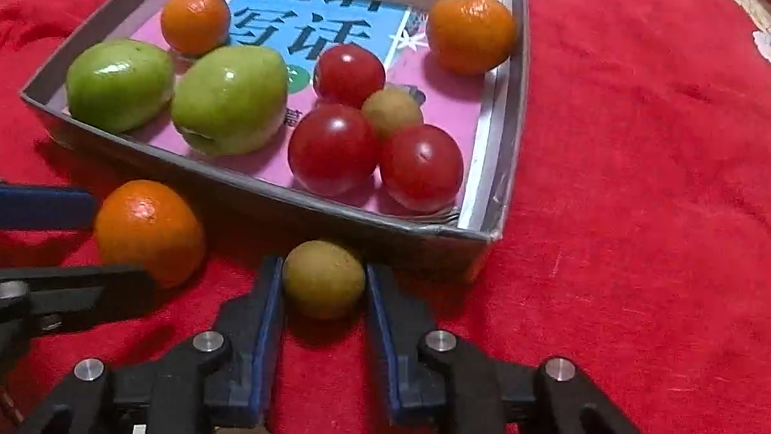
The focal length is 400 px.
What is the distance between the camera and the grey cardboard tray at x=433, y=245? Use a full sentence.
The photo places the grey cardboard tray at x=433, y=245 at a depth of 10.7 cm.

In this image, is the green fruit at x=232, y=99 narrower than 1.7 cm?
no

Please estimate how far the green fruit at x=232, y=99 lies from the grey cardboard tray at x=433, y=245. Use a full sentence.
The distance separating the green fruit at x=232, y=99 and the grey cardboard tray at x=433, y=245 is roughly 8.3 cm.

